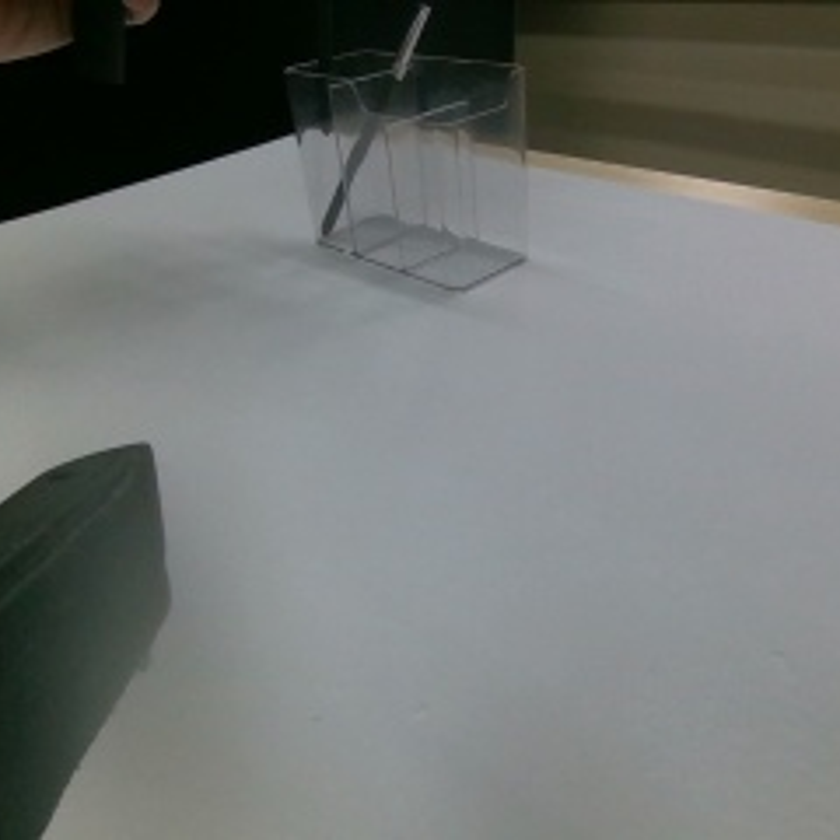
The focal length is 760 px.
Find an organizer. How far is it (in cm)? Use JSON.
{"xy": [421, 166], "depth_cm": 36.5}
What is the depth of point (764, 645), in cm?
20.0
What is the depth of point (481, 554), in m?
0.24
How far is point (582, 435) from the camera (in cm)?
28.3
